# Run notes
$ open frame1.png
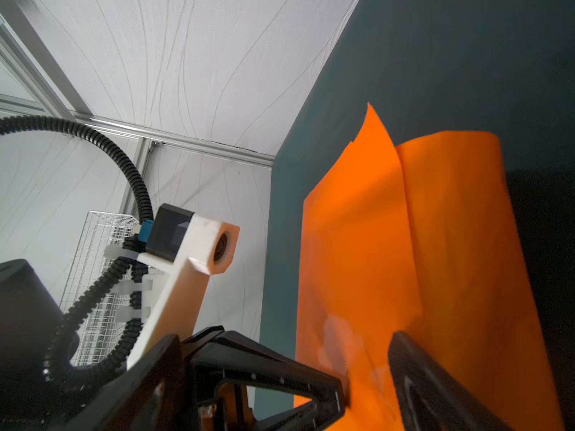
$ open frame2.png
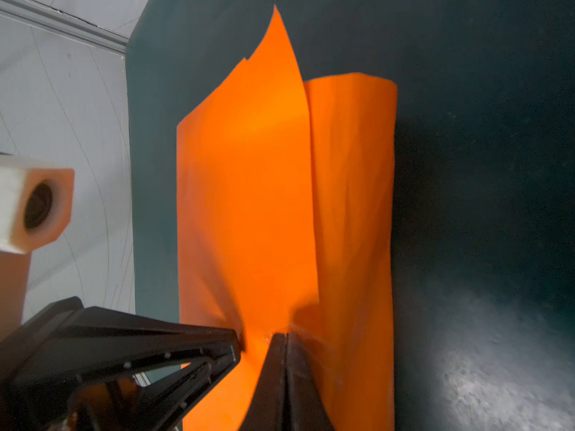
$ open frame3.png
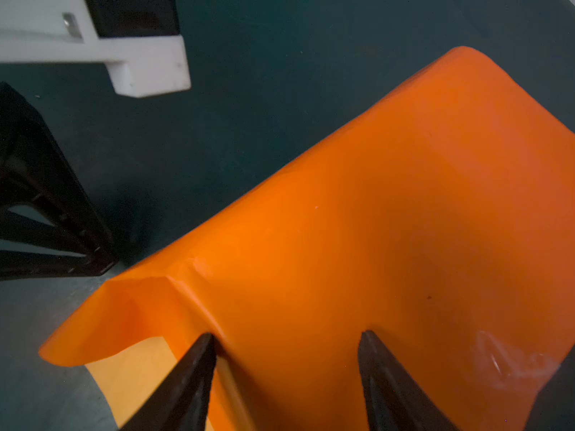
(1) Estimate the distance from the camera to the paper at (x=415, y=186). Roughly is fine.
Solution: ~130 mm
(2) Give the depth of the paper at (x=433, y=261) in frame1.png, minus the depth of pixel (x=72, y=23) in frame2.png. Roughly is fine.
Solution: -396 mm
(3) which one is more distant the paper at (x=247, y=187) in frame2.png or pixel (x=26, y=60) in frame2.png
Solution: Pixel (x=26, y=60) in frame2.png
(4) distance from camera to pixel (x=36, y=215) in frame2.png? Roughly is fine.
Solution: ~94 mm
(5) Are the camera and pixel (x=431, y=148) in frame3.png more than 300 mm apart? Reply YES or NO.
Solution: NO
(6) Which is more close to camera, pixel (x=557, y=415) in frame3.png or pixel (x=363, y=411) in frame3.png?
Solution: Pixel (x=363, y=411) in frame3.png
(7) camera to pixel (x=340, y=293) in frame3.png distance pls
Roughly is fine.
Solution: ~110 mm
